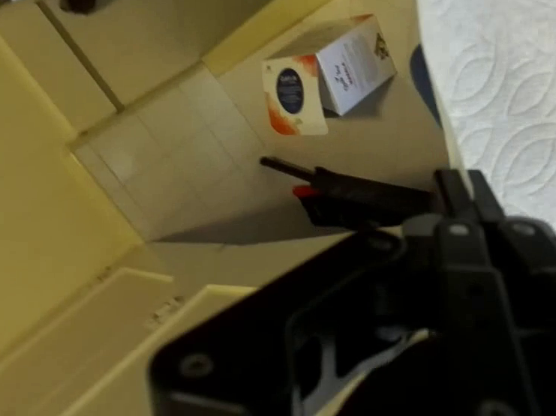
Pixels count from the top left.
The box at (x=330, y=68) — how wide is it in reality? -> 5.3 inches
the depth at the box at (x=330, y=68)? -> 30.1 inches
